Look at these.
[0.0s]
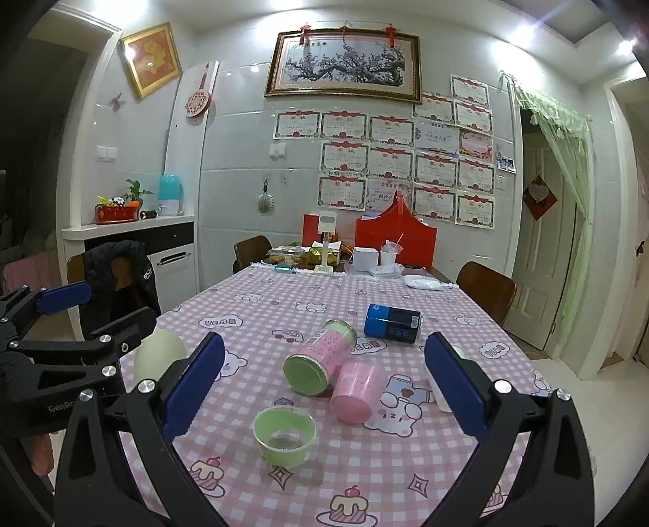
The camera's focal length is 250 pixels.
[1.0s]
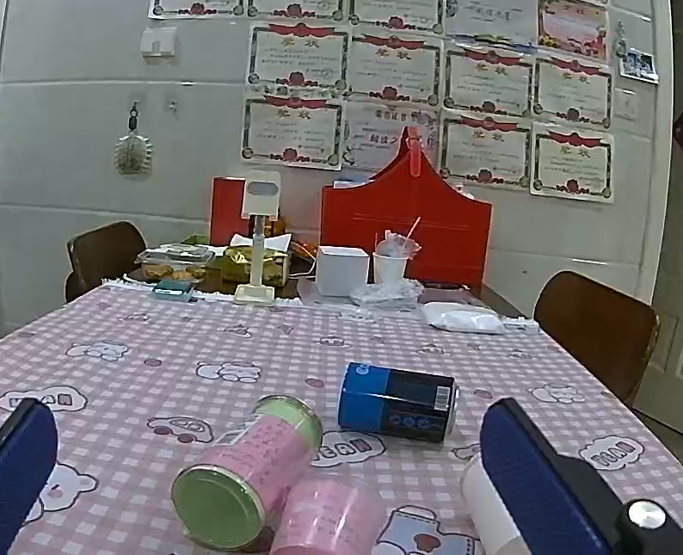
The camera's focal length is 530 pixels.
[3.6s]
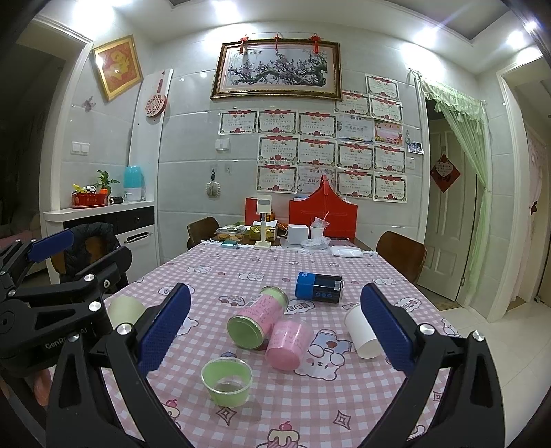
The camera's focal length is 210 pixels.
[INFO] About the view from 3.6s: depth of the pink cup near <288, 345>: 10.3 inches
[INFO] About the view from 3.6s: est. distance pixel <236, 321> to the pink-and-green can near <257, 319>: 1.3 inches
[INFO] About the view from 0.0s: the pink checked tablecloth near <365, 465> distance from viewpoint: 7.9 inches
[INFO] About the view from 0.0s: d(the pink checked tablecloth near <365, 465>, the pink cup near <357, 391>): 3.6 inches
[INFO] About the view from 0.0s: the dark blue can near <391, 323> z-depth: 18.3 inches
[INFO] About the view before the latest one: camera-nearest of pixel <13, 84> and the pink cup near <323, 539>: the pink cup near <323, 539>
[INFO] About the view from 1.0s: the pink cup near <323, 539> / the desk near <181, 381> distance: 13.9 inches
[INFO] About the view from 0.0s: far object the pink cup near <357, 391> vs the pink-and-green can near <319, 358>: the pink-and-green can
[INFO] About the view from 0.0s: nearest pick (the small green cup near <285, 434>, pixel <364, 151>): the small green cup near <285, 434>
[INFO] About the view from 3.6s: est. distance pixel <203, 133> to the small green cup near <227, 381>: 61.6 inches
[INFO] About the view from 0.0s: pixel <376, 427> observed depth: 10.3 inches
